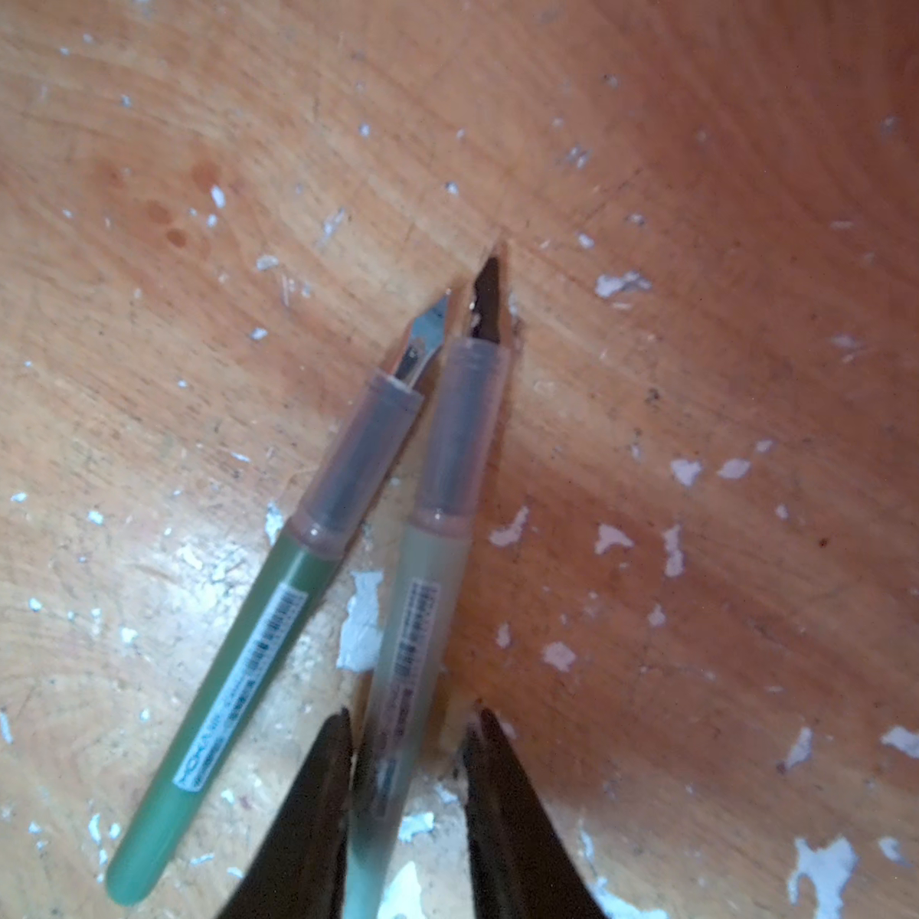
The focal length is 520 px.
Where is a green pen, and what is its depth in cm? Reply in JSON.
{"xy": [306, 557], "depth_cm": 8.9}
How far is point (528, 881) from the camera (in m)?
0.06
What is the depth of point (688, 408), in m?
0.09
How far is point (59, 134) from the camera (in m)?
0.10
